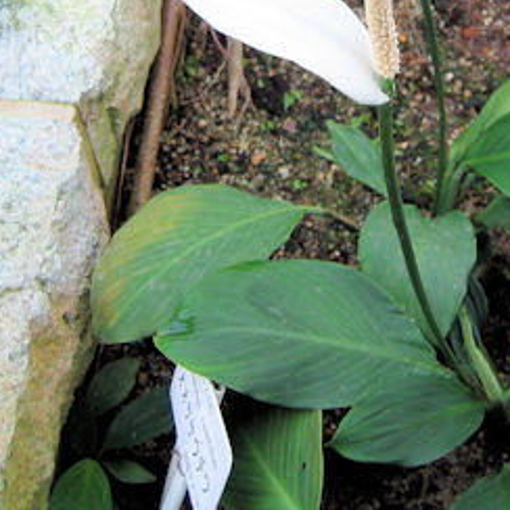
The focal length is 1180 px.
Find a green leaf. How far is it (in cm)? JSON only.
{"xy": [295, 333], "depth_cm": 88.7}
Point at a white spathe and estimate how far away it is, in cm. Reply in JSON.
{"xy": [285, 24], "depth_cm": 66.7}
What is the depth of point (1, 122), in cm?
98.5
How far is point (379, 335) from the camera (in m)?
0.915
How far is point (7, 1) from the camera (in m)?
1.041
